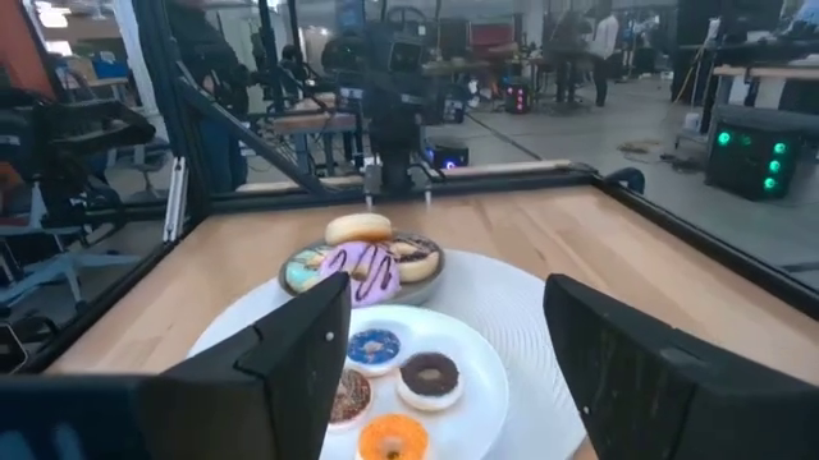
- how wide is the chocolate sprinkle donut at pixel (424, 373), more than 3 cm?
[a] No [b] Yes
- [b] Yes
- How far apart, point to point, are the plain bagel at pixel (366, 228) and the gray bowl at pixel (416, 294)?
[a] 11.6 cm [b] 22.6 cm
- [a] 11.6 cm
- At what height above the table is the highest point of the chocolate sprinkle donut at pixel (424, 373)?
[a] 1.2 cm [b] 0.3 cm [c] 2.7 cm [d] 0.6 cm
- [c] 2.7 cm
